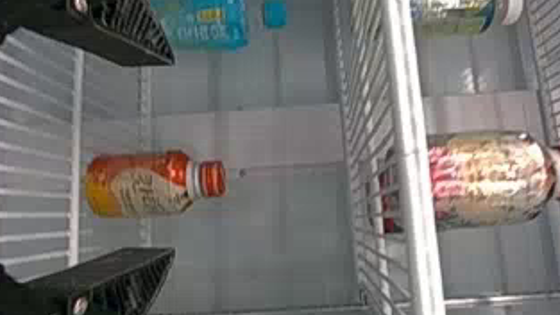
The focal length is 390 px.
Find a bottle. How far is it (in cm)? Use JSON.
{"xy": [140, 185], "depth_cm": 36.8}
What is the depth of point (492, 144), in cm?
25.3
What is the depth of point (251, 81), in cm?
58.2
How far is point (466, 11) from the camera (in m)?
0.40
